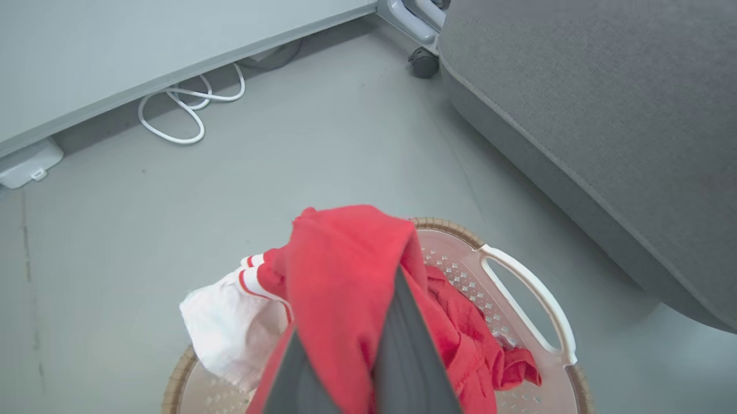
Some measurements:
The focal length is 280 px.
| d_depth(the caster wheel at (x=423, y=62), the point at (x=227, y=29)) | 13.3 cm |
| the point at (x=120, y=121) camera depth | 48.7 cm |
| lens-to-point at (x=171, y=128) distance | 48.8 cm |
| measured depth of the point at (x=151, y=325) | 34.3 cm |
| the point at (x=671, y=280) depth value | 30.6 cm |
